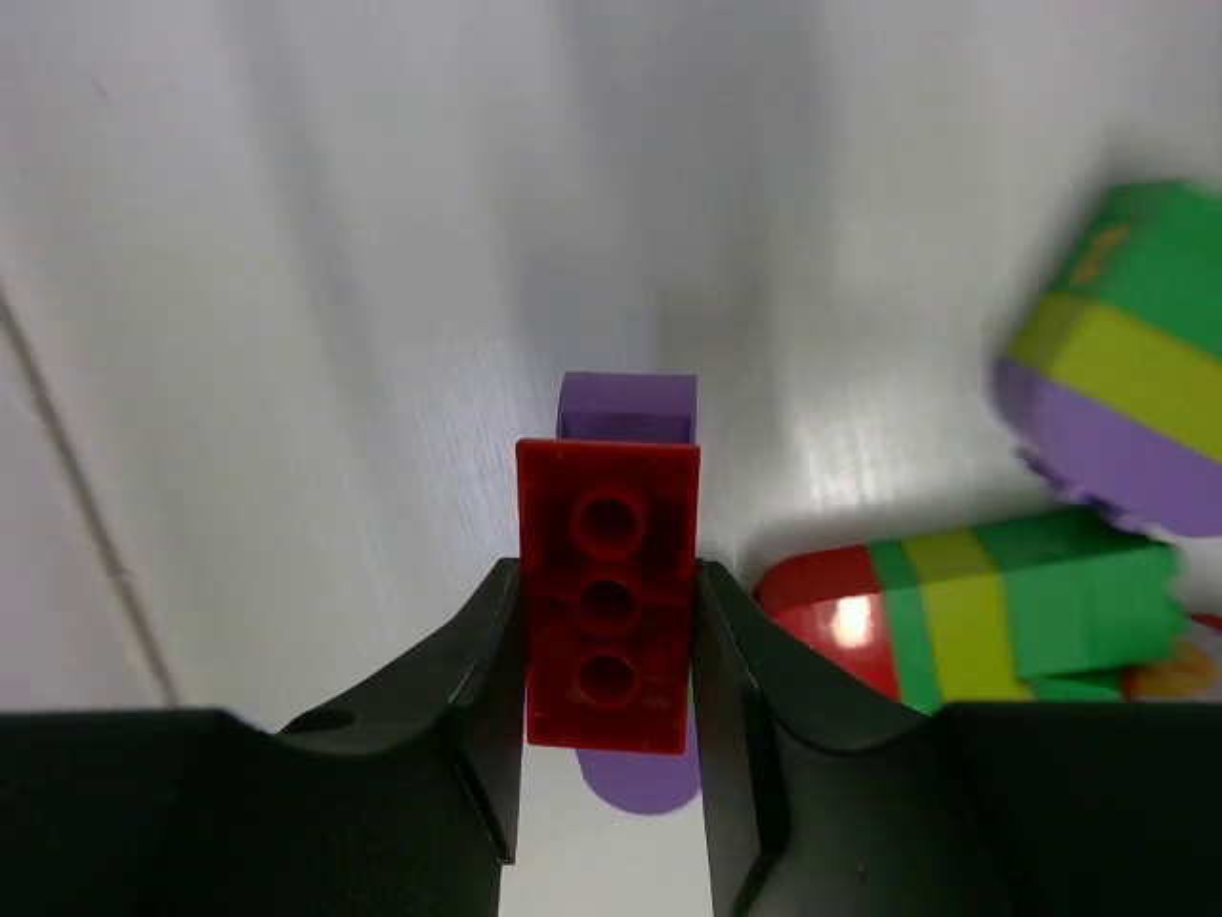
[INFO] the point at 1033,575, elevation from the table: 3.0 centimetres
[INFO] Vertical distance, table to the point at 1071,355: 3.1 centimetres
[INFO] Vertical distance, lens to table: 21.5 centimetres
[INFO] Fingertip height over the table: 8.2 centimetres
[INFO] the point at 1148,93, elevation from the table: 0.0 centimetres
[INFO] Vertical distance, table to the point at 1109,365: 3.1 centimetres
